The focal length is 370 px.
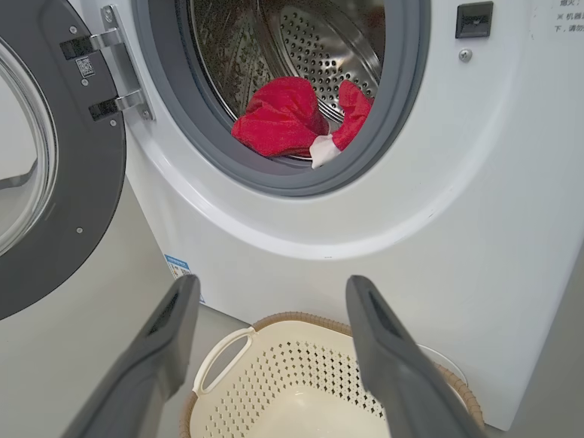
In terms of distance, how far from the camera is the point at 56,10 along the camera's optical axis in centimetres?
41.4

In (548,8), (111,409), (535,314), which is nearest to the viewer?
(111,409)

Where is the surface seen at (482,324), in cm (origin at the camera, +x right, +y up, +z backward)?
(19.2, -10.8, -38.2)

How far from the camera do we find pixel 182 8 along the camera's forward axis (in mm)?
479

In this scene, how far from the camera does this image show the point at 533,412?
0.491 m

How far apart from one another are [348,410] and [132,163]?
1.646ft

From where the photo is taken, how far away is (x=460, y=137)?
12.44 inches

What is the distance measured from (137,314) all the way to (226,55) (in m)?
0.553

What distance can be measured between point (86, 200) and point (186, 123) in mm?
170

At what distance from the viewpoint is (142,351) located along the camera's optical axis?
75 mm

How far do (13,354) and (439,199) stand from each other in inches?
34.77

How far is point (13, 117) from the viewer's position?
399mm

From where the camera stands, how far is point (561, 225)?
0.293 metres

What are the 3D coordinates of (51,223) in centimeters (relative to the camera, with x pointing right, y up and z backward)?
(-31.2, -0.4, -45.2)

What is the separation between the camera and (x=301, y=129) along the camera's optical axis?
50.5 centimetres

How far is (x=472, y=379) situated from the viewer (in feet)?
1.410

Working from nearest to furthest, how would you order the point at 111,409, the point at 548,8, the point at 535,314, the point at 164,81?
the point at 111,409
the point at 548,8
the point at 535,314
the point at 164,81

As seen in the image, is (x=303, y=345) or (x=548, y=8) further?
(x=303, y=345)

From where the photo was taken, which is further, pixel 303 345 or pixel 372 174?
pixel 303 345

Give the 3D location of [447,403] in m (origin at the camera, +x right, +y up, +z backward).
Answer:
(0.028, -0.034, -0.067)

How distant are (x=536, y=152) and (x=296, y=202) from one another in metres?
0.248

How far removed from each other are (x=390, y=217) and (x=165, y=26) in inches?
13.83
